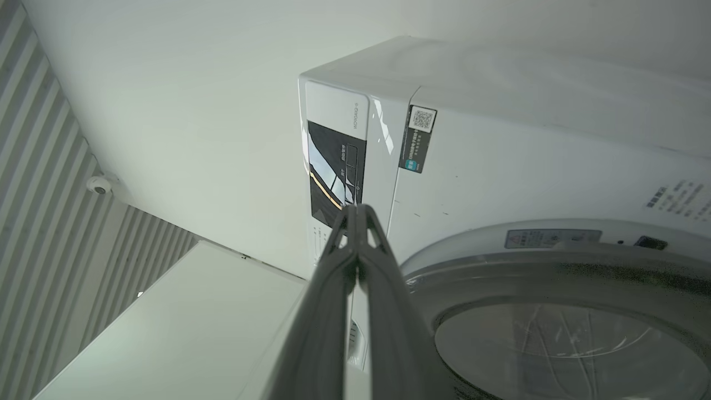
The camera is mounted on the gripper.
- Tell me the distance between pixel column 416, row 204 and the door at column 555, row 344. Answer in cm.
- The estimated distance from the door at column 555, row 344 to pixel column 416, row 204 is 34.7 cm.
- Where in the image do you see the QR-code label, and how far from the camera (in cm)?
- column 420, row 139, 28.0 cm
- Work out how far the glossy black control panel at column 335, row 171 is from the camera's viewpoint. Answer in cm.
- The estimated depth of the glossy black control panel at column 335, row 171 from the camera is 35.8 cm.
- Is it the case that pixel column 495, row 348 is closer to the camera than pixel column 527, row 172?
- No.
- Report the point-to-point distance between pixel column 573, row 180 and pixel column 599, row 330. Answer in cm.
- The direct distance between pixel column 573, row 180 and pixel column 599, row 330 works out to 28.4 cm.
